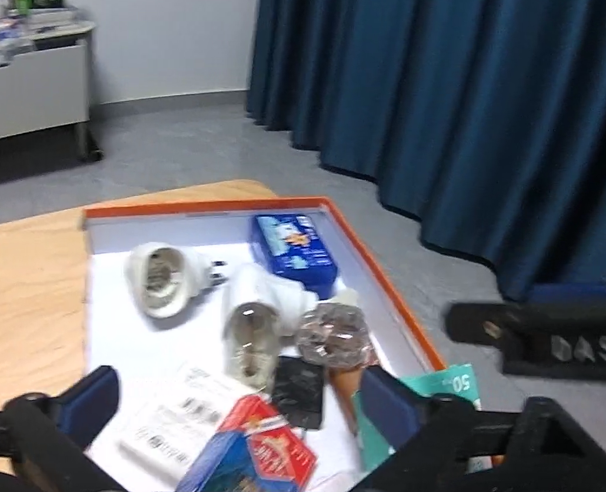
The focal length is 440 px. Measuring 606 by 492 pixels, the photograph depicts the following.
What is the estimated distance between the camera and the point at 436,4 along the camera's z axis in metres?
1.016

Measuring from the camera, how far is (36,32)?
1.042 m

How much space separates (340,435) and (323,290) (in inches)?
5.30

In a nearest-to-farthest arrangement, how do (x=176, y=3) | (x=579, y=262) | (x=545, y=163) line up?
(x=579, y=262) < (x=545, y=163) < (x=176, y=3)

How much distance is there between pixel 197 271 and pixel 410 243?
992mm

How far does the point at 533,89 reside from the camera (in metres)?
0.904

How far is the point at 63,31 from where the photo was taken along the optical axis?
41.81 inches

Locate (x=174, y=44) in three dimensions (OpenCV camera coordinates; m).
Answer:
(-0.498, -0.834, 1.603)

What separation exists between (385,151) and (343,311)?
3.802 feet

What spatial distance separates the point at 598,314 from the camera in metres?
0.105

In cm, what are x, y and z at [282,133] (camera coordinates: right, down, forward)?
(-7.6, -46.1, 175.9)

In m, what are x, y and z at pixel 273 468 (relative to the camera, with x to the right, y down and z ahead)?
(-0.013, 0.119, 0.214)

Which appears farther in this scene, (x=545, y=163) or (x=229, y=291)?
(x=545, y=163)

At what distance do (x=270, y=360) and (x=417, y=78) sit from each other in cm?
108.6

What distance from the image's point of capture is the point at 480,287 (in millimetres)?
1125

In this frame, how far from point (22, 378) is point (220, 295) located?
0.174 m

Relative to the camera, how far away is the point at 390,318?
0.335 m

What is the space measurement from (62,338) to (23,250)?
0.430 ft

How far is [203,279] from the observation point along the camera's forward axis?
334 millimetres

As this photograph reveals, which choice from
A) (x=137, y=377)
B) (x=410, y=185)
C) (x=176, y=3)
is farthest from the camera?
(x=176, y=3)

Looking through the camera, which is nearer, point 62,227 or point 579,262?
point 62,227

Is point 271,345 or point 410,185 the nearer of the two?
point 271,345

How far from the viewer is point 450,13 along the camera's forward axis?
1.003m
